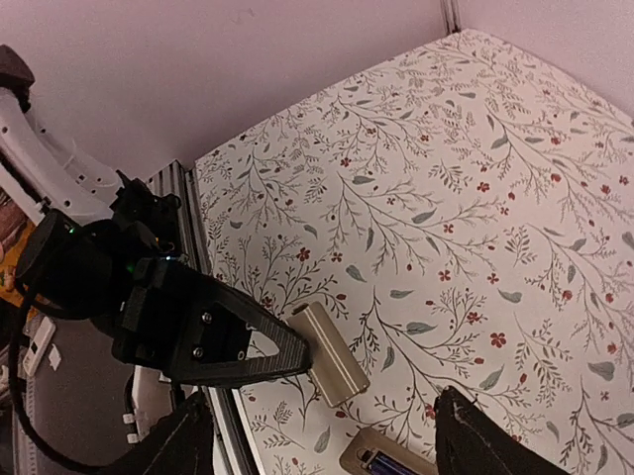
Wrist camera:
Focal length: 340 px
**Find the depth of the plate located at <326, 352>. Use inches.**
6.5

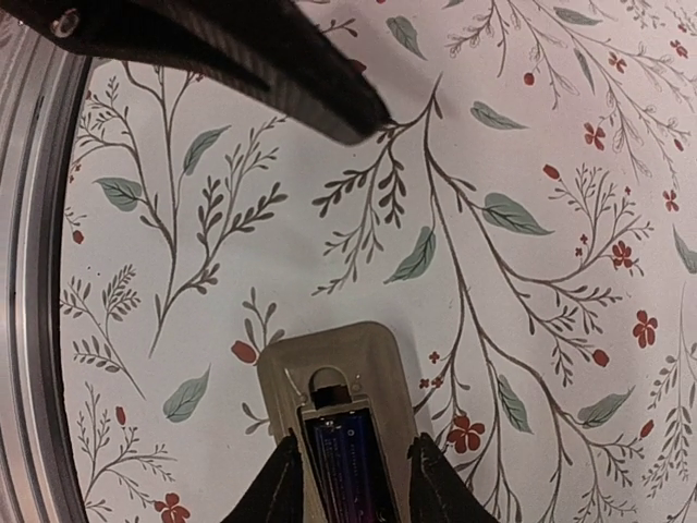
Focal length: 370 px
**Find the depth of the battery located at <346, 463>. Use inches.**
4.2

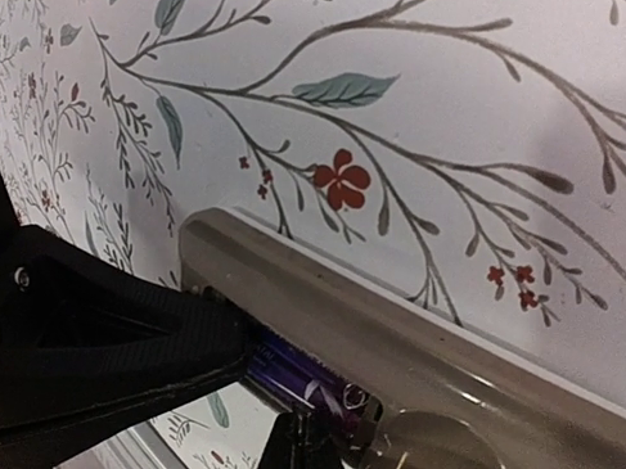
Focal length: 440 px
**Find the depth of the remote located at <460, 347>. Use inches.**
3.4

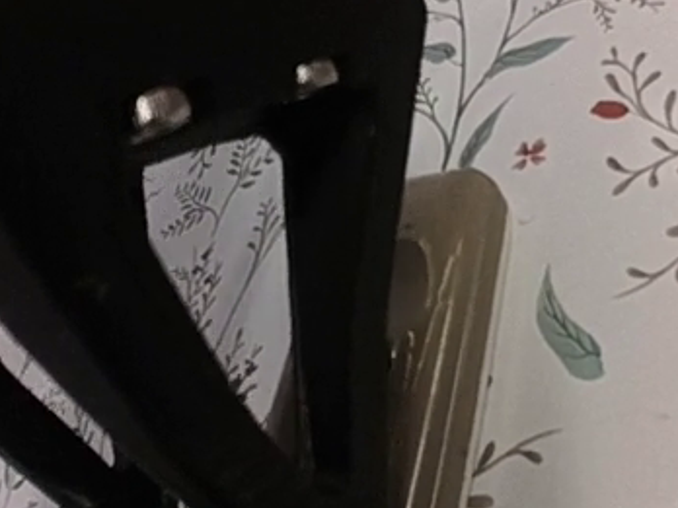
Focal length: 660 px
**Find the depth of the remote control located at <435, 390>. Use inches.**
5.0

